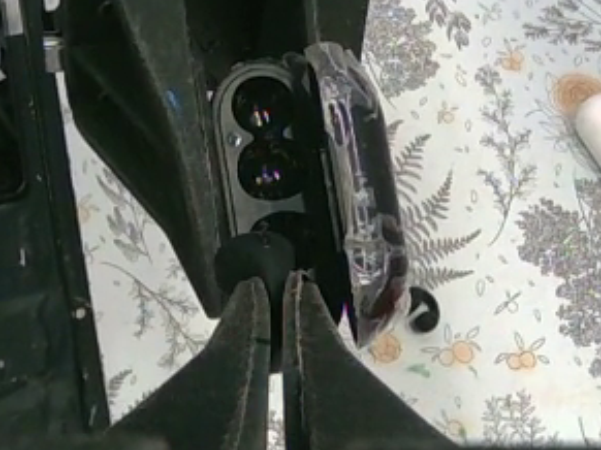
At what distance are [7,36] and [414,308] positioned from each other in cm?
32.3

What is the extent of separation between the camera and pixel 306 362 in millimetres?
103

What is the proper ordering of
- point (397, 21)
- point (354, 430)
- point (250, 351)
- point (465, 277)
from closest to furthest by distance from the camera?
point (354, 430)
point (250, 351)
point (465, 277)
point (397, 21)

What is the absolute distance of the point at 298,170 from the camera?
0.19m

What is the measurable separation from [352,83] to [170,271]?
1.047 ft

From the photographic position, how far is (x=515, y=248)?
0.49 metres

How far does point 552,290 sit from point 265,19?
0.32 metres

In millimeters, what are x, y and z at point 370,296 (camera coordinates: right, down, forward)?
(14, 14, 167)

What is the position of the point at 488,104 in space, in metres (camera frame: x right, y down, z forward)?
(0.123, -0.080, 0.532)

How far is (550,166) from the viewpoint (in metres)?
0.52

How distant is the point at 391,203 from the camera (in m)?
0.17

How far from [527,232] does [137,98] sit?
1.142 ft

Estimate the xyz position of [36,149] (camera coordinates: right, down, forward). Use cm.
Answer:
(-16.6, -4.7, 50.5)

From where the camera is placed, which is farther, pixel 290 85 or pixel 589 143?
pixel 589 143

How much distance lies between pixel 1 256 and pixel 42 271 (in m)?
0.03

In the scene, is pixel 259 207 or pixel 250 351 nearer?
pixel 250 351

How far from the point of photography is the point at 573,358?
1.513 ft

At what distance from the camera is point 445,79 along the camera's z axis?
1.771 ft

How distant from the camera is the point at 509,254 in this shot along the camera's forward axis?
0.49 m

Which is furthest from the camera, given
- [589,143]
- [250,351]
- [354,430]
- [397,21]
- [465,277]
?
[397,21]

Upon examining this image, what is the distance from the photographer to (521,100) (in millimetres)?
535

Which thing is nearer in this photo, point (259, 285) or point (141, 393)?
point (259, 285)

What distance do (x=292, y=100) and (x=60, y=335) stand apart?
0.32 meters
